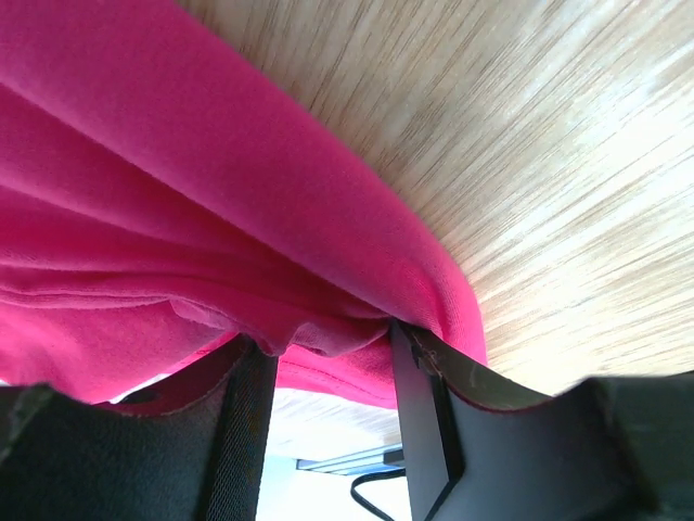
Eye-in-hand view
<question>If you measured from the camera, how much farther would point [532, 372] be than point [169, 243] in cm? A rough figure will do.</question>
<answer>9</answer>
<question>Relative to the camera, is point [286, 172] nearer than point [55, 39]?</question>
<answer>no</answer>
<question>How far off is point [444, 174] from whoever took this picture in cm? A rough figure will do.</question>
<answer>9</answer>
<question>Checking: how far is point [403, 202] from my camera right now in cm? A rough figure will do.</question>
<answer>10</answer>
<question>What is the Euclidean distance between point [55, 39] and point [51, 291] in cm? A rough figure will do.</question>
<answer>8</answer>
